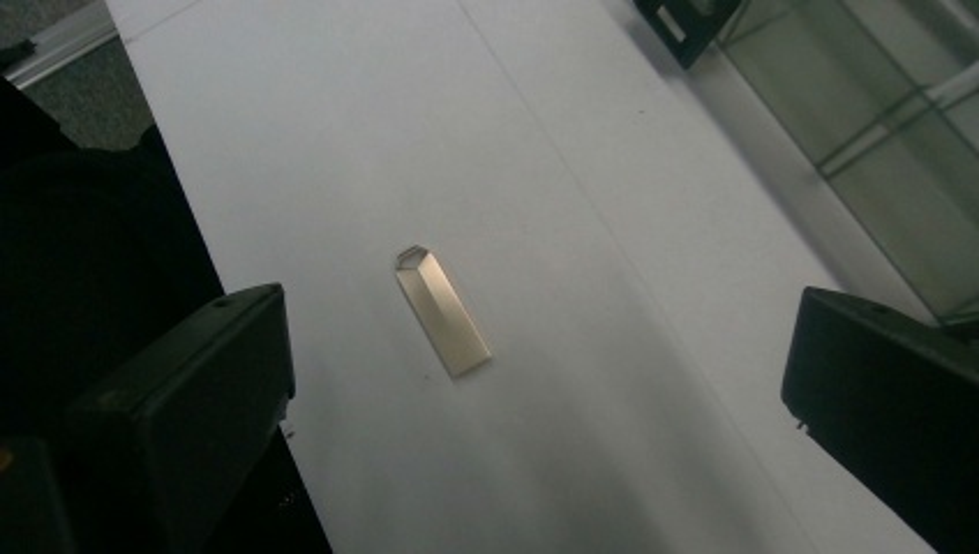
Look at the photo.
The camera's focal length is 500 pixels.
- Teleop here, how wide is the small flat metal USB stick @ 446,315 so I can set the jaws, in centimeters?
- 1.3 centimeters
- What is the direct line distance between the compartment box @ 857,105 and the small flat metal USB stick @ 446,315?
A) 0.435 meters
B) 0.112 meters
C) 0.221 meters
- B) 0.112 meters
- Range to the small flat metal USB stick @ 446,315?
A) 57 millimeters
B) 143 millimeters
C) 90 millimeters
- B) 143 millimeters
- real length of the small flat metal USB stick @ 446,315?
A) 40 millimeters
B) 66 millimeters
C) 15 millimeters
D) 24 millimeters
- A) 40 millimeters
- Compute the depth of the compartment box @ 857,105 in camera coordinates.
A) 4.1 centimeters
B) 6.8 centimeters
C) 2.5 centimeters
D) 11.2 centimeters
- D) 11.2 centimeters
